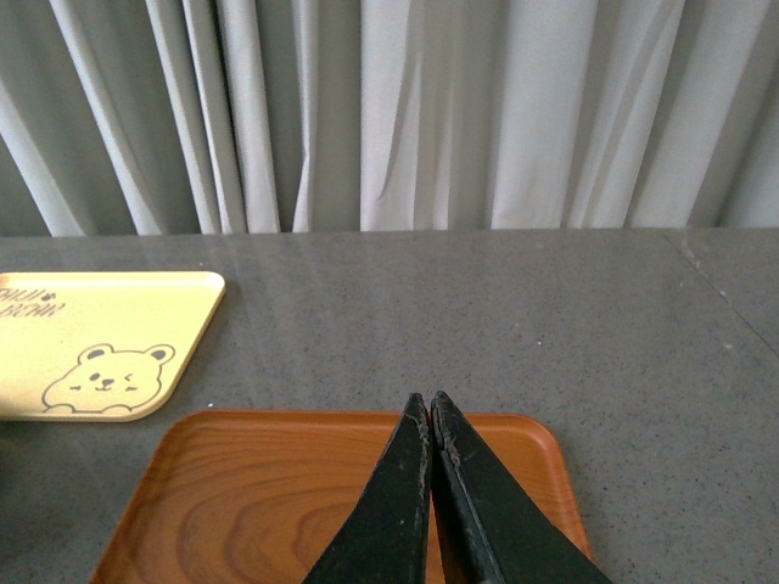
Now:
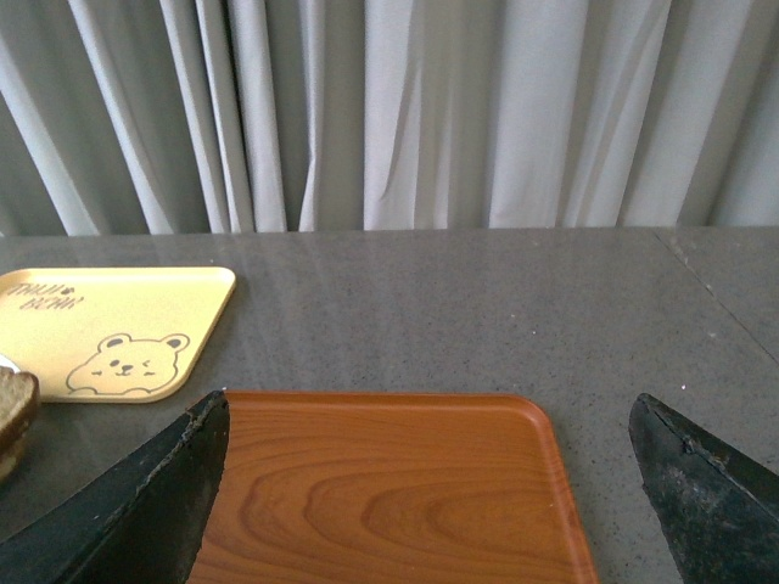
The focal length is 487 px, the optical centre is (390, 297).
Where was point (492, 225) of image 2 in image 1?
[494, 226]
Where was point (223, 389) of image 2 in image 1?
[208, 407]
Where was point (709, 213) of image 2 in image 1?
[719, 213]
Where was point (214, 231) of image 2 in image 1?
[204, 232]
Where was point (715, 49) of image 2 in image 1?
[732, 41]
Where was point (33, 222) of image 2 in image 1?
[15, 221]
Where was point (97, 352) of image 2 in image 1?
[77, 364]
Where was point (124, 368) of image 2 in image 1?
[105, 382]
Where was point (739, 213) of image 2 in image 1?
[752, 213]
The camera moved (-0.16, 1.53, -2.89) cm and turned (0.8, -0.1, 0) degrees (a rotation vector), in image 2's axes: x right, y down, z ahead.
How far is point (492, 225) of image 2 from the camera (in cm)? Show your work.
Same point in image 1: (494, 226)
Lens distortion: small
With the camera's turn undone = (494, 226) rotated by (-0.8, 0.1, 0) degrees = (495, 233)
Shift in y = 233 − 225 = 8 px, too small to triangulate
Depth by eye ≈ 71.4 cm
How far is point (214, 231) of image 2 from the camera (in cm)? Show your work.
Same point in image 1: (204, 232)
Lens distortion: small
With the camera's turn undone = (204, 232) rotated by (-0.8, 0.1, 0) degrees = (205, 239)
Shift in x = 205 − 214 = -9 px, too small to triangulate
Depth by eye ≈ 73.5 cm
